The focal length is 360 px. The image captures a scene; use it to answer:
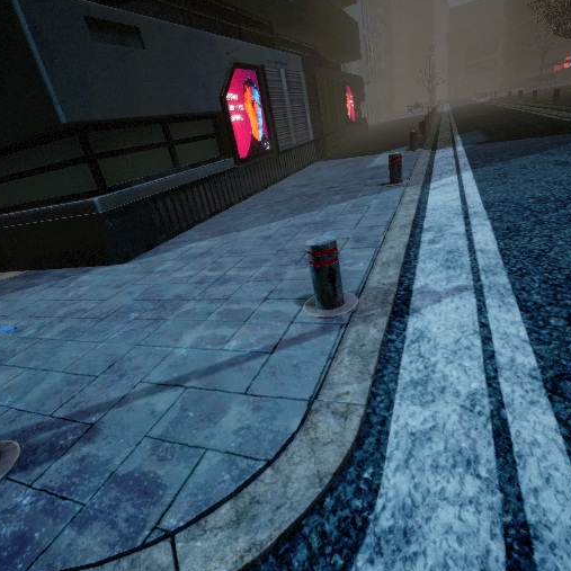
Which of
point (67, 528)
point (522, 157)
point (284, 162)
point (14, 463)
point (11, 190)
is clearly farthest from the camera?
point (284, 162)

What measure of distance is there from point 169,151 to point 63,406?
5.95 meters

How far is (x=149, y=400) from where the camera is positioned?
2.24 m

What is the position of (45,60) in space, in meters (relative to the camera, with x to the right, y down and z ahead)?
(-3.03, -2.83, 4.62)

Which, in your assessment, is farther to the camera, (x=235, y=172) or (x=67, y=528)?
(x=235, y=172)

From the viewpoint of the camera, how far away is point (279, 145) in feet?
36.3

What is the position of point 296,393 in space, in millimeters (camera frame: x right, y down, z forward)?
(63, 625, 2043)

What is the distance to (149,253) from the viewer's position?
19.2 feet

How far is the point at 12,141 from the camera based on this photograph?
17.9ft

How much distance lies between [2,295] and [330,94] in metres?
16.9

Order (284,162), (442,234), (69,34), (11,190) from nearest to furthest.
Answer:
(442,234), (69,34), (11,190), (284,162)

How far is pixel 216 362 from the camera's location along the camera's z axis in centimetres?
251

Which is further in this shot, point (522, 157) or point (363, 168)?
point (363, 168)

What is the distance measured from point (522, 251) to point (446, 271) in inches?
29.3

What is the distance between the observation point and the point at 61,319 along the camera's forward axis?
3.87 m

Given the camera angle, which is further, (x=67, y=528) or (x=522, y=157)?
(x=522, y=157)

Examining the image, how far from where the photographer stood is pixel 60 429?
2.13 meters

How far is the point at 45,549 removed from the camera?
4.70 feet

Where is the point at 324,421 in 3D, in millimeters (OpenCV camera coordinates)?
(203, 710, 1840)

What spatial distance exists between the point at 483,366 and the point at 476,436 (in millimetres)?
534

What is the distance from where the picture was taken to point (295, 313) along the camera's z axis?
9.69 feet

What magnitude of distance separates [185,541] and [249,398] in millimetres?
806

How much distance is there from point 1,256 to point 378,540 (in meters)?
7.79
